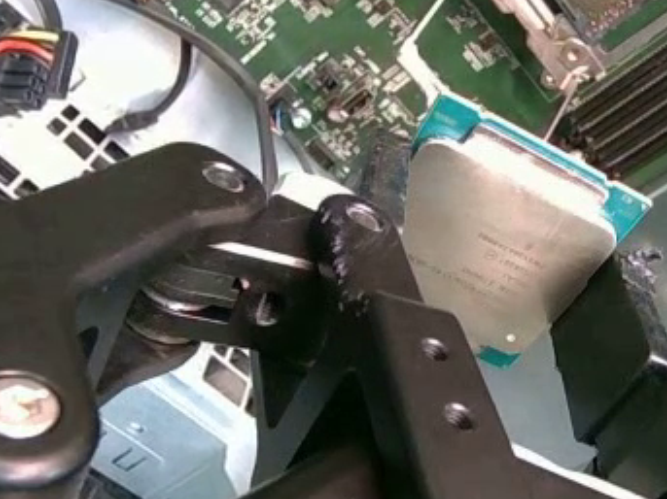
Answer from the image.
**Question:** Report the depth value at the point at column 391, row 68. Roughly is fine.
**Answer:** About 30 cm

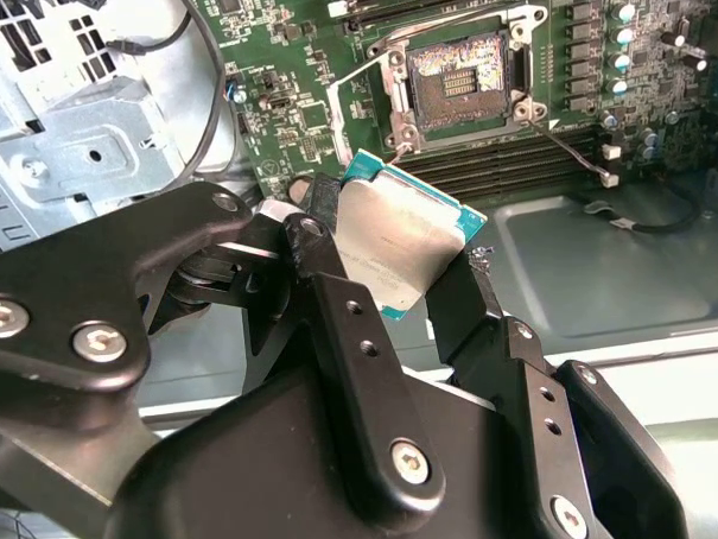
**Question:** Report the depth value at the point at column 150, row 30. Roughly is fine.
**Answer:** About 28 cm

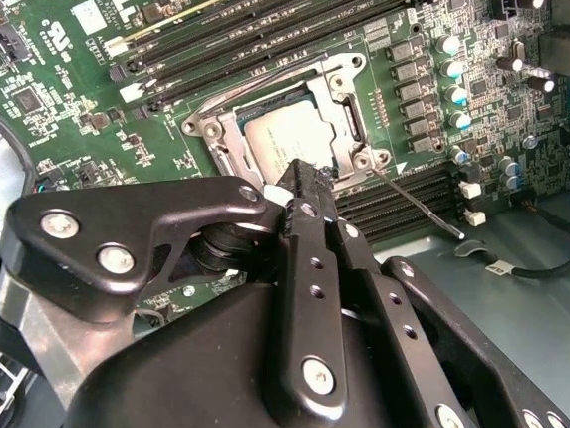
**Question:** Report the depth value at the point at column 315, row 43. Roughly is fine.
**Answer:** About 19 cm

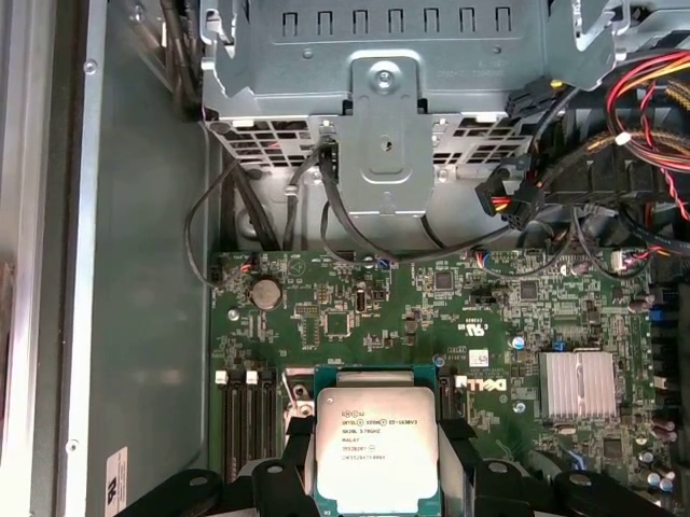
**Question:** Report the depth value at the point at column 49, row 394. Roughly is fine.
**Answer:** About 15 cm

